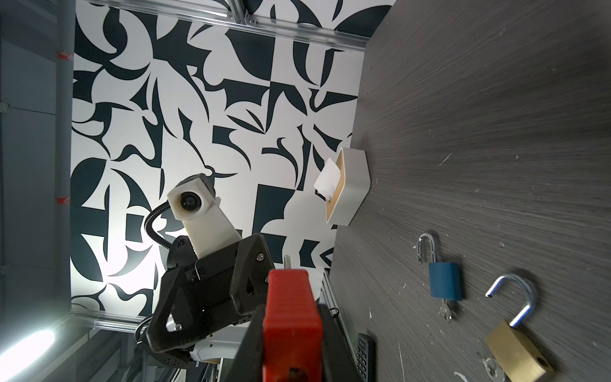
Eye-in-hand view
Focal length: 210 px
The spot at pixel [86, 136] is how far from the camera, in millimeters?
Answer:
About 723mm from the camera.
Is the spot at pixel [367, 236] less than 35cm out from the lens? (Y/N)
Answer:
N
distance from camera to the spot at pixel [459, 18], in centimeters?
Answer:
Approximately 27.3cm.
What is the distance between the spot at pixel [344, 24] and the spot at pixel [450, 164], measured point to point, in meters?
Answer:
It comes to 0.592m.
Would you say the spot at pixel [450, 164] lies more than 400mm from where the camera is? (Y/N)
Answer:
N
